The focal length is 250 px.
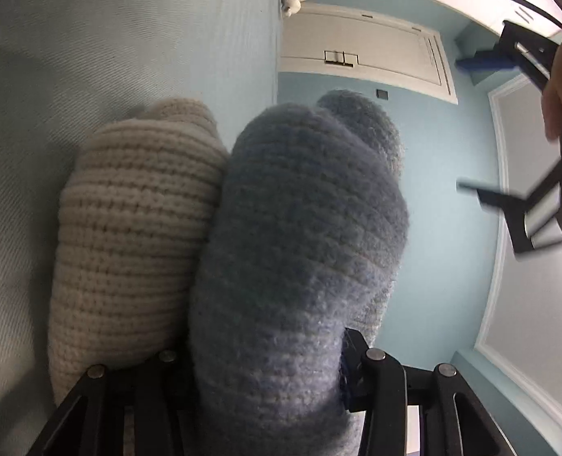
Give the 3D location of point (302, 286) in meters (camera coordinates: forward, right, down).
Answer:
(0.066, 0.006, 0.016)

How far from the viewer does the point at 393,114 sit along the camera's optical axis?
180.0 centimetres

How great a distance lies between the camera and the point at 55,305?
55mm

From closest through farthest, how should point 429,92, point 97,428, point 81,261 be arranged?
point 97,428
point 81,261
point 429,92

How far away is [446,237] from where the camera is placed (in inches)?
74.18

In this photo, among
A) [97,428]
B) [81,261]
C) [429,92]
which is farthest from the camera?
[429,92]

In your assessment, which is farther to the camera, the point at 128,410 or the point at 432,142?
the point at 432,142

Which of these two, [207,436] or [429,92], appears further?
[429,92]

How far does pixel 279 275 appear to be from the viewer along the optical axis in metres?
0.066

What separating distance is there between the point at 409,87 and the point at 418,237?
4.325ft

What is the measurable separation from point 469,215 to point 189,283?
2507 millimetres

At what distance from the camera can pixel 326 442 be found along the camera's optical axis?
6.4cm

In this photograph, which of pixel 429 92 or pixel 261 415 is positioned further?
pixel 429 92

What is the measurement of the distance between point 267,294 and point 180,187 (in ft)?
0.134

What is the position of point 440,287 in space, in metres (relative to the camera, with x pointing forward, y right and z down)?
(1.945, 1.499, 0.519)

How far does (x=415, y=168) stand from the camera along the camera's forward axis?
6.032 feet

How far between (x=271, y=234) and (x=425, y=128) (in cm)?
229.9

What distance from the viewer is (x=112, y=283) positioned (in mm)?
63

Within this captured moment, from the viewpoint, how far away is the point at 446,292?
194.5cm

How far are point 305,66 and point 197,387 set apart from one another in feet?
7.391

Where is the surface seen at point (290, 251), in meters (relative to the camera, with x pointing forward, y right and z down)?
(0.066, 0.002, 0.006)

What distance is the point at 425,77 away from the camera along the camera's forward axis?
1682mm

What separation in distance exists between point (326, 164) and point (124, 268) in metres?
0.067
